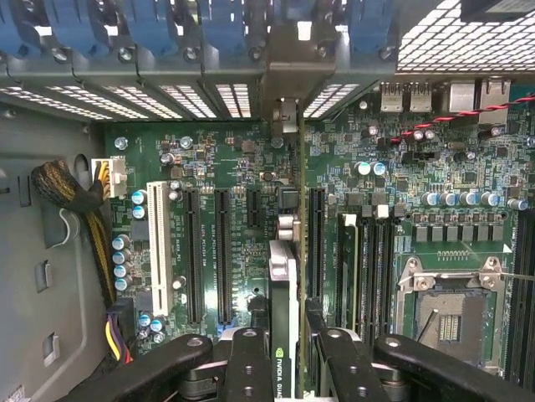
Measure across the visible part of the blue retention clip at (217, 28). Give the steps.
Actual size ≈ 1.1 cm
Edges: (203, 30), (243, 26)
Apparent size = √((243 - 203)² + (30 - 26)²) = 40 px
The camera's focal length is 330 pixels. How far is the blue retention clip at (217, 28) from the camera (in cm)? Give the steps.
Distance from the camera = focal length · actual size / apparent size = 330 · 1.1 / 40 = 9.1 cm
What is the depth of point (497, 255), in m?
0.23
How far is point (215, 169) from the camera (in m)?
0.21
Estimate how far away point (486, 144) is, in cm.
21.6
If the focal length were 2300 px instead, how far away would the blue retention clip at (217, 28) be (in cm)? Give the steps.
Distance from the camera = focal length · actual size / apparent size = 2300 · 1.1 / 40 = 63.2 cm
